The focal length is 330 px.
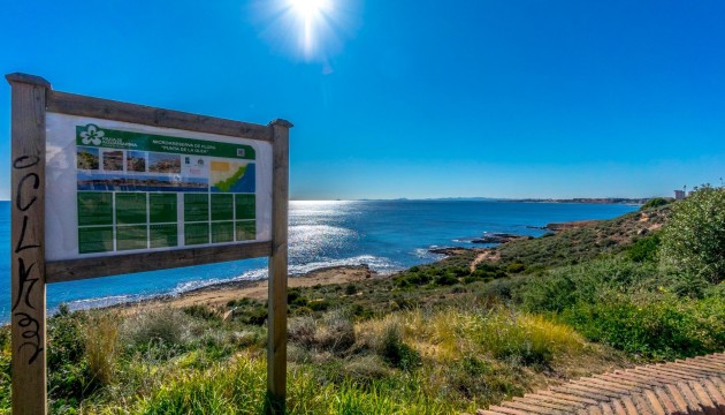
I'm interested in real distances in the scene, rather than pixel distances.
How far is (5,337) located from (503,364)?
679 centimetres

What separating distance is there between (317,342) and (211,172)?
3.28m

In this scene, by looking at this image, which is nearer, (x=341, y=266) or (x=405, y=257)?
(x=341, y=266)

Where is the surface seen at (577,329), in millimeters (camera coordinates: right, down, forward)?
(3479, 1968, 5387)

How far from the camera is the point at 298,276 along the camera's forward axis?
2828 centimetres

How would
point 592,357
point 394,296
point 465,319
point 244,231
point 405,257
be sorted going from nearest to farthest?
1. point 244,231
2. point 592,357
3. point 465,319
4. point 394,296
5. point 405,257

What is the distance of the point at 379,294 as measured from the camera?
18.1 meters

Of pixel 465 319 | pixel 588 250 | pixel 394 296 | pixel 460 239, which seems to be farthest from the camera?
pixel 460 239

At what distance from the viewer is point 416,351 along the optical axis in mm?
4711

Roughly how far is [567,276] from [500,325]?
12.3 feet

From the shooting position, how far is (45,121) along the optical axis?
1.97m

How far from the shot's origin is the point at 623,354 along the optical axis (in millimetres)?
4680

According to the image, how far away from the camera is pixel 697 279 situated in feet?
24.3

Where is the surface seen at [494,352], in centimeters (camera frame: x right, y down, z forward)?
(183, 201, 462)

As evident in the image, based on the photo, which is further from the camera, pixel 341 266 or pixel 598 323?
pixel 341 266

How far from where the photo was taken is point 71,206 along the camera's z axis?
82.0 inches

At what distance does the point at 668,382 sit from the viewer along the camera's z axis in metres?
2.96

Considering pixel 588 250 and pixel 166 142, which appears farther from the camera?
pixel 588 250

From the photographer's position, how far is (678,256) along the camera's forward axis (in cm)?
932

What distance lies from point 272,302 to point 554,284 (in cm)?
681

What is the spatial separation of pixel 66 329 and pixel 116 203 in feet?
10.4

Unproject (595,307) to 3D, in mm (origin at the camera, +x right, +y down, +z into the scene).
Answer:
(3958, 1691, 5645)

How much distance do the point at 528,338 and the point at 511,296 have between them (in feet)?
18.5
